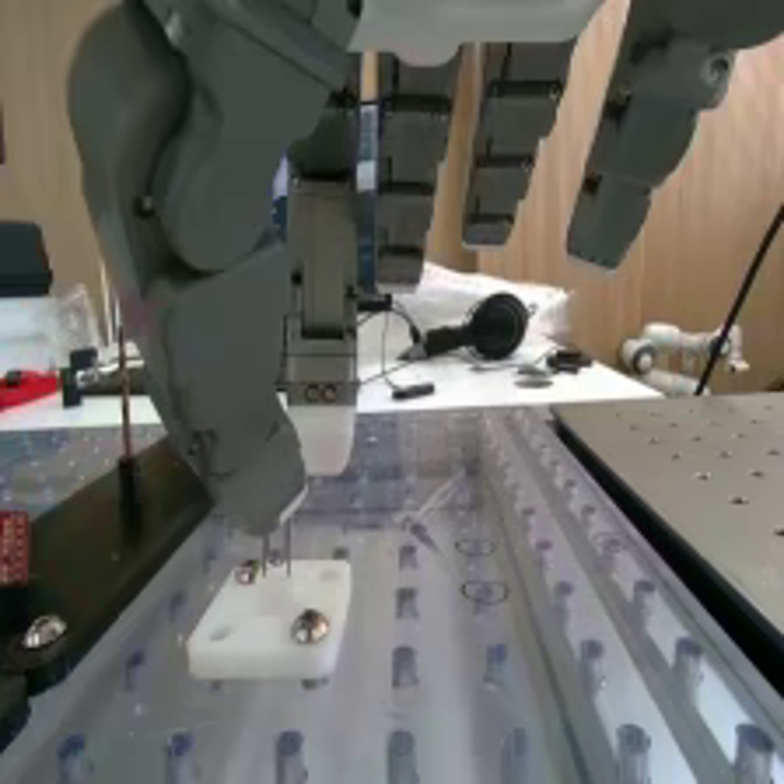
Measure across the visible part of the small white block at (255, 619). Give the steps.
Actual span ≈ 3.9 cm
Endpoints: (204, 619), (344, 619)
Span in pixels = 344 - 204 = 140 px
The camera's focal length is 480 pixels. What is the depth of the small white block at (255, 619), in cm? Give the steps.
Distance from the camera = focal length * actual span / span in pixels = 480 * 3.9 / 140 = 13.4 cm
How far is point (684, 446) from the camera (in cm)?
26.2
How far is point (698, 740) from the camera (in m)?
0.101
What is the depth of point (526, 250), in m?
2.470
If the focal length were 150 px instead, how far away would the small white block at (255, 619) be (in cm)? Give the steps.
Distance from the camera = focal length * actual span / span in pixels = 150 * 3.9 / 140 = 4.2 cm
